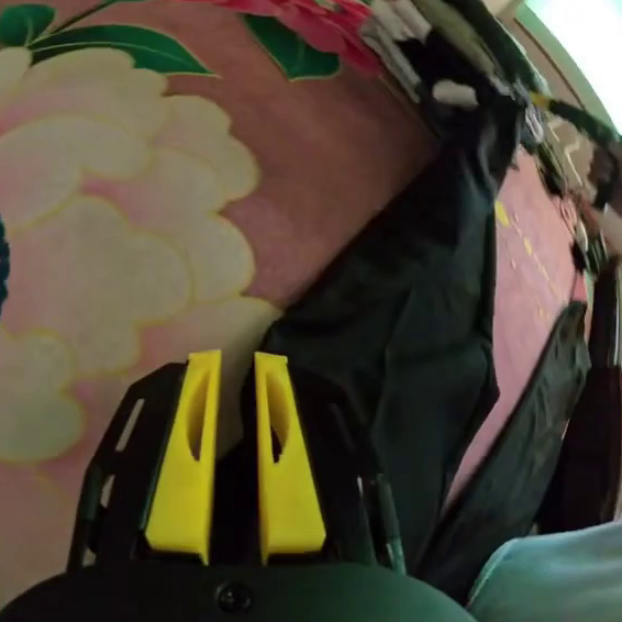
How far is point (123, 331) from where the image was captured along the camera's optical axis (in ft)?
0.67

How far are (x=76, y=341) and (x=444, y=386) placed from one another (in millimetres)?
376

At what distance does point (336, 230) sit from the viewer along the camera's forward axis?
325mm

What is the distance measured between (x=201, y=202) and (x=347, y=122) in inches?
10.00

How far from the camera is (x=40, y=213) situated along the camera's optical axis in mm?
190

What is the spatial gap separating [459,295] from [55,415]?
0.46 metres

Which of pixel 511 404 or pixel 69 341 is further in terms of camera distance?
pixel 511 404

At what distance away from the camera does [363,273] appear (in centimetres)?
32.0

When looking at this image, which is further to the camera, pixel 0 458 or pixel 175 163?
pixel 175 163

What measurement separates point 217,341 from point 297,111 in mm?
303

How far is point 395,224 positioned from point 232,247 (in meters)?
0.20

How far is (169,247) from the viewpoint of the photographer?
0.24 metres

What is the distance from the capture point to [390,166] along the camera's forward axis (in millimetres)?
403

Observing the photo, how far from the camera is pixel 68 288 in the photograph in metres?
0.19

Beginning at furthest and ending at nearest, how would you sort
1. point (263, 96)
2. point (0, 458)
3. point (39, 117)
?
point (263, 96)
point (39, 117)
point (0, 458)

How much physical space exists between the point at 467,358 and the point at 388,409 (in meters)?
0.15

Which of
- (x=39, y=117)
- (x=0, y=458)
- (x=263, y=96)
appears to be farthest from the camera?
(x=263, y=96)

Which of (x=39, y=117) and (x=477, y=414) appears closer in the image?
(x=39, y=117)

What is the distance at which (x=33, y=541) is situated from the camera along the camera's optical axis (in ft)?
0.41

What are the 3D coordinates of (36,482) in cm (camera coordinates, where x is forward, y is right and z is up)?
(14.3, -20.2, -12.6)

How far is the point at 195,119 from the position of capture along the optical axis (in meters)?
0.28

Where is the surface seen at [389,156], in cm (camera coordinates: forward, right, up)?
(40.9, 11.6, 21.5)

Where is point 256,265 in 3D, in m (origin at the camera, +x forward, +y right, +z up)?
(0.271, -0.047, 0.041)
